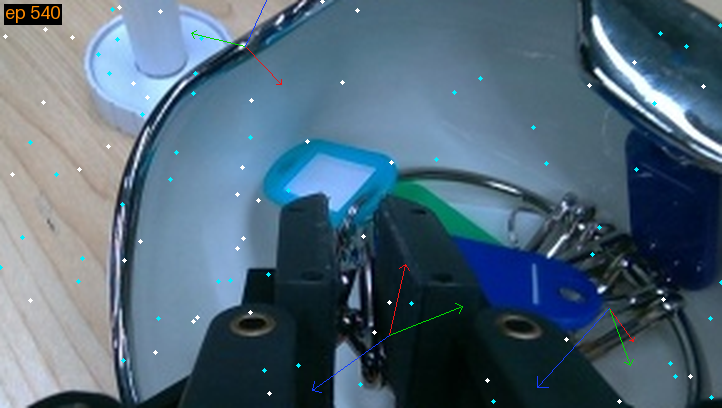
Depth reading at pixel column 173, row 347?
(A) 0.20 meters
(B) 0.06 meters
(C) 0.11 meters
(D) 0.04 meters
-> C
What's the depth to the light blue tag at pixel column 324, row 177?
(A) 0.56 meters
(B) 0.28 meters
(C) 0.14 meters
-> C
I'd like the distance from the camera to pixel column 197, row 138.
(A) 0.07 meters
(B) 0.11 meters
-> B
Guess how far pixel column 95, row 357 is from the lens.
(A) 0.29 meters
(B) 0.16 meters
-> B
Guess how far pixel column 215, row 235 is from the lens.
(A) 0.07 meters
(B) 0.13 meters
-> B
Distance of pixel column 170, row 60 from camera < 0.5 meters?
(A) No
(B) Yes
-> B
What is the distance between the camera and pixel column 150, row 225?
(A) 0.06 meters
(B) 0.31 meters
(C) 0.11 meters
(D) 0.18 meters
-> C
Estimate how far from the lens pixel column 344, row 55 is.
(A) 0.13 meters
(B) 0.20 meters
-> A
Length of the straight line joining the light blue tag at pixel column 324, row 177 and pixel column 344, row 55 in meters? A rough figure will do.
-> 0.03 meters
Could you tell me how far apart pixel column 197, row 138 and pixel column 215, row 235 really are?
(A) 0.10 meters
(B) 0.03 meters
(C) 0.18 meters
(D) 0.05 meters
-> B
